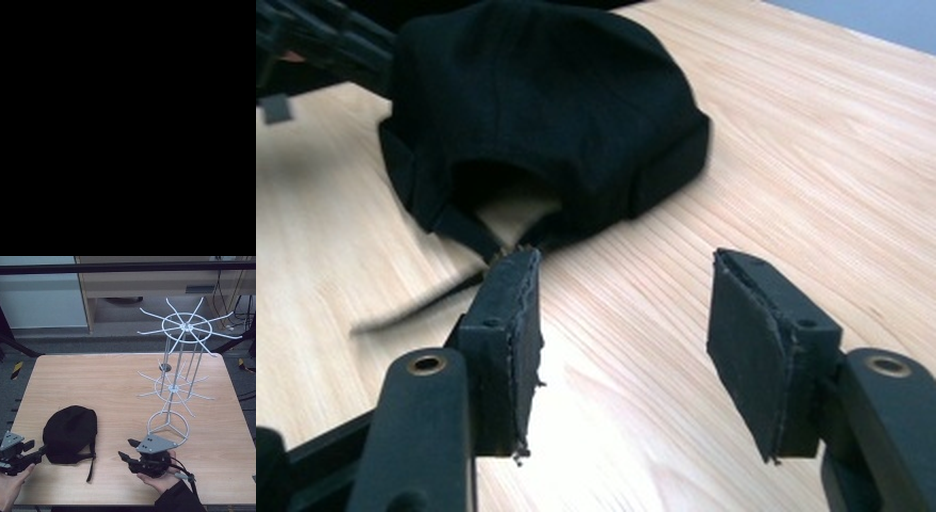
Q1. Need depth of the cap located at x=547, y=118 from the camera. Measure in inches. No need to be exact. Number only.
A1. 9

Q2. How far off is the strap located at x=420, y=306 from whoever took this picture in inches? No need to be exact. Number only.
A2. 9

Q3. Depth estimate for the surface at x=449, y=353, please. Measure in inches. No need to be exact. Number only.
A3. 3

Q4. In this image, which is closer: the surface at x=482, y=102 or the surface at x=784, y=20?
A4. surface at x=482, y=102

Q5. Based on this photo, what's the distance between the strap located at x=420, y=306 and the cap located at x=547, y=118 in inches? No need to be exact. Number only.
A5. 4

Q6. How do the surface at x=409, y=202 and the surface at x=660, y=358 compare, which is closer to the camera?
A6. surface at x=660, y=358

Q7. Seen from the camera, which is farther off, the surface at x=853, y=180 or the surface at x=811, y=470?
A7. surface at x=853, y=180

